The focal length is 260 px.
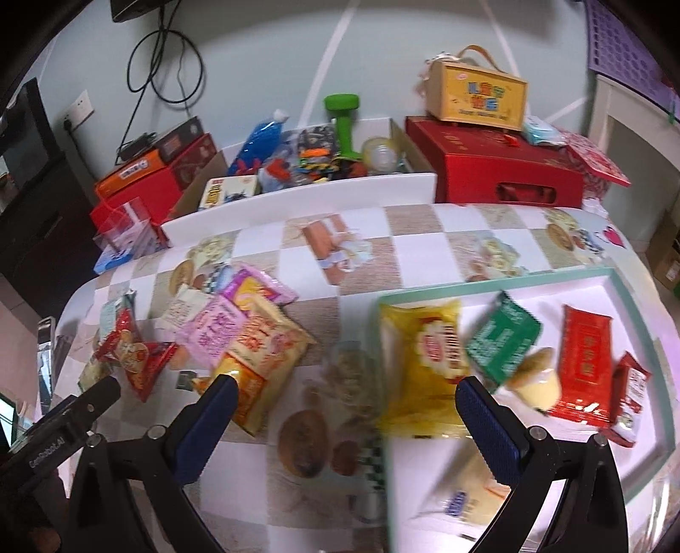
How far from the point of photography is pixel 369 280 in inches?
9.85

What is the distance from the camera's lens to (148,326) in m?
0.25

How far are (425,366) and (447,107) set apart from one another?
1.616 ft

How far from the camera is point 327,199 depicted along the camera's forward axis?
12.36 inches

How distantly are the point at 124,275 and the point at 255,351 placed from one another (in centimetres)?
30.8

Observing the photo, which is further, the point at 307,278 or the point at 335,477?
the point at 307,278

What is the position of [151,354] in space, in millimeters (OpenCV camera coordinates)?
(-196, 55, 209)

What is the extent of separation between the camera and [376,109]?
18.23 inches

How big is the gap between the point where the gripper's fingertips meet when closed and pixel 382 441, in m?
0.07

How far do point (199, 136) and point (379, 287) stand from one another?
558 mm

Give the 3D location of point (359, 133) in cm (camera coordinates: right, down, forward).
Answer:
(3.3, -37.2, 50.0)

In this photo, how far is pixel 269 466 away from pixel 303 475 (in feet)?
0.09

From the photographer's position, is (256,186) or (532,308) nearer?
(532,308)

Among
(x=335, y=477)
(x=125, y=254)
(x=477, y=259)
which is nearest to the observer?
(x=335, y=477)

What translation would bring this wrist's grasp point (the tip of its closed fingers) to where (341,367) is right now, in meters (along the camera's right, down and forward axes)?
(-0.003, 0.017, 0.076)

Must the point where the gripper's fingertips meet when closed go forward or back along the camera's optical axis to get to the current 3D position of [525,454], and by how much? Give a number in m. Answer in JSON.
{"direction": "back", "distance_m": 0.075}

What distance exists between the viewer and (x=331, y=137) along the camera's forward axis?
0.45m

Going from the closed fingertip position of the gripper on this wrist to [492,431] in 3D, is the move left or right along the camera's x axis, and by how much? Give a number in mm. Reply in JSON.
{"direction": "right", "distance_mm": 49}

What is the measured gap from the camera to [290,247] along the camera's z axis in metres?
0.28

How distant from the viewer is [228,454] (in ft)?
0.55

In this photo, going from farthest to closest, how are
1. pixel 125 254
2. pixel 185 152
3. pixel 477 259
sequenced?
1. pixel 185 152
2. pixel 125 254
3. pixel 477 259

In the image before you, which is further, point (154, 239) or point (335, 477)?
point (154, 239)

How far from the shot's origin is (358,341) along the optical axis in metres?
0.22

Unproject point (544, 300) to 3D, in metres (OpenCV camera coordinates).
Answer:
(0.200, 0.000, 0.205)

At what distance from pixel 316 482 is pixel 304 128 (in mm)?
614

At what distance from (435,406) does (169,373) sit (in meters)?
0.24

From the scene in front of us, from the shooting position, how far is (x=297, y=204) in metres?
0.32
